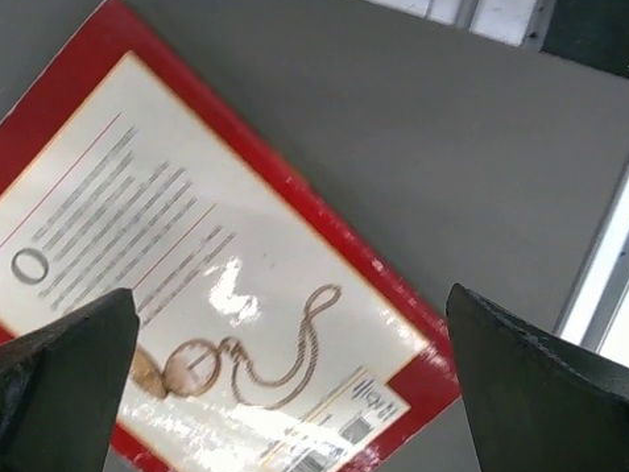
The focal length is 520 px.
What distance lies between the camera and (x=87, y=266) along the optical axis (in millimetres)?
194

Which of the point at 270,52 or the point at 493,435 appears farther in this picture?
the point at 270,52

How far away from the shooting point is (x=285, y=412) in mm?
210

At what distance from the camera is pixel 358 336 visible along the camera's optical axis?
0.204m

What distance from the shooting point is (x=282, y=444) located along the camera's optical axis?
8.37 inches

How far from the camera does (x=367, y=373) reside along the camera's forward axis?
0.208m

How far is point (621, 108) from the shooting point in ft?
0.651

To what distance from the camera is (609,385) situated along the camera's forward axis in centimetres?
8.2

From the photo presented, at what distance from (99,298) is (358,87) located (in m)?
0.121

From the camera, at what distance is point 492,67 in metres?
0.194

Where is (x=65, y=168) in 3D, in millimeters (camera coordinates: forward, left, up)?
(185, 91, 25)

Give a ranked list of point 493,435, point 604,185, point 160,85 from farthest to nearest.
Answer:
point 604,185, point 160,85, point 493,435

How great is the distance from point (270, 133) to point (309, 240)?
4.4 centimetres

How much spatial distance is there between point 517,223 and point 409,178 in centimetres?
4.8

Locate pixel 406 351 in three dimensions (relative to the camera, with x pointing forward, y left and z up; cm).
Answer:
(20.6, -3.6, -4.6)

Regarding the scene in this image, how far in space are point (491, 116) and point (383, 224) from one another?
5.9 cm

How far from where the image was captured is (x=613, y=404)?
7.4 centimetres

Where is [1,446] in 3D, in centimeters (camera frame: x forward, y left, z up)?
(8.0, 4.9, -3.3)

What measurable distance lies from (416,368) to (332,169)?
86mm

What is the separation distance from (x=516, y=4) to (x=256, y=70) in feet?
0.350

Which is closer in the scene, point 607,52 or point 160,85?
point 160,85

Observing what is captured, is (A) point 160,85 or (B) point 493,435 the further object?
(A) point 160,85

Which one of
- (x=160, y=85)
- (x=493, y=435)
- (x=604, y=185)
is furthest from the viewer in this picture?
(x=604, y=185)
